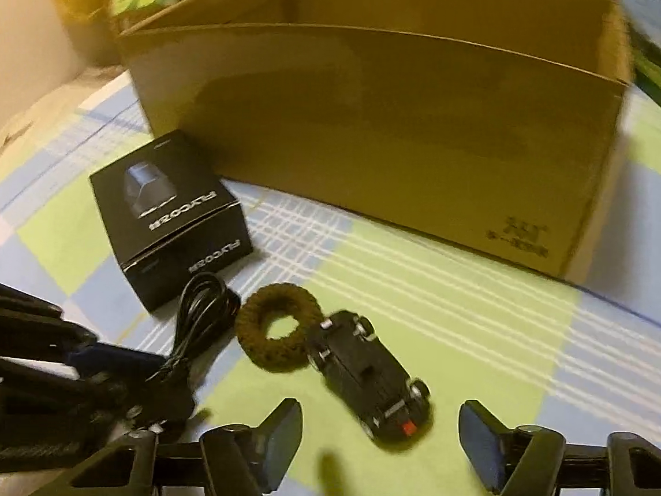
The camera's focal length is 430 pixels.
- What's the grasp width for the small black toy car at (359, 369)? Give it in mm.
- 30 mm.
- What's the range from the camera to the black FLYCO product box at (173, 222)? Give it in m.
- 0.221 m.
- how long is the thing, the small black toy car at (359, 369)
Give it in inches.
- 2.7 in.
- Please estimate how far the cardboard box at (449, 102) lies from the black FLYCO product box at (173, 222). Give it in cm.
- 16.0 cm.
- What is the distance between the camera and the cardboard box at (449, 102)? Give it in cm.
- 18.5 cm.
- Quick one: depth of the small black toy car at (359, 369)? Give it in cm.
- 19.2 cm.
